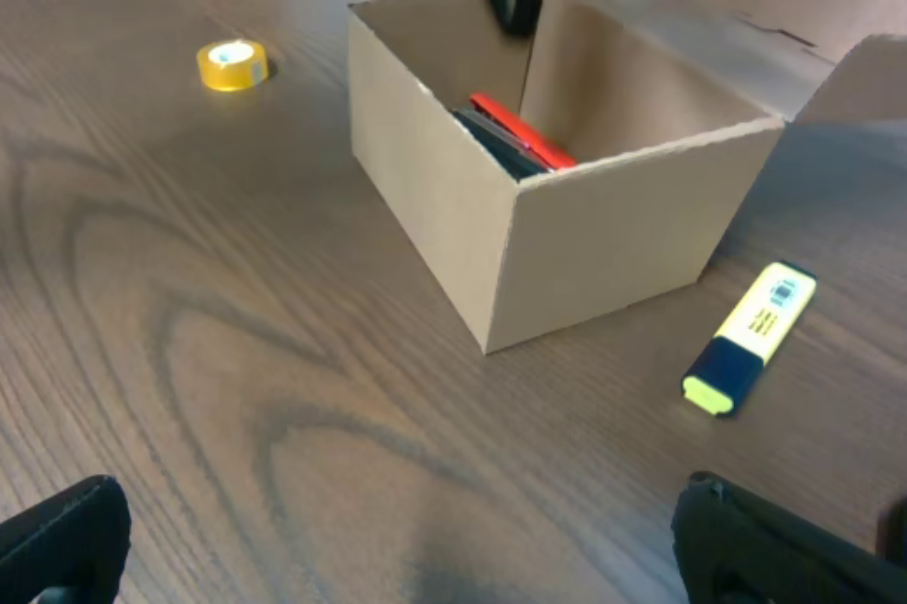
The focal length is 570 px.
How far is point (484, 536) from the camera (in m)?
0.220
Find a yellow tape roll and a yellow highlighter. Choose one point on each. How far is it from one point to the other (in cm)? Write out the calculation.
Yellow tape roll: pixel (230, 60), depth: about 45.1 cm
Yellow highlighter: pixel (724, 373), depth: about 25.4 cm
Offset in the image plane: about 36.1 cm
Depth offset = 45.1 - 25.4 = 19.7 cm
Distance = sqrt(offset in the image plane^2 + depth offset^2) = sqrt(36.1^2 + 19.7^2) = 41.1 cm
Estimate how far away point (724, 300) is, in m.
0.306
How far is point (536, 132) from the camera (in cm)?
38.8
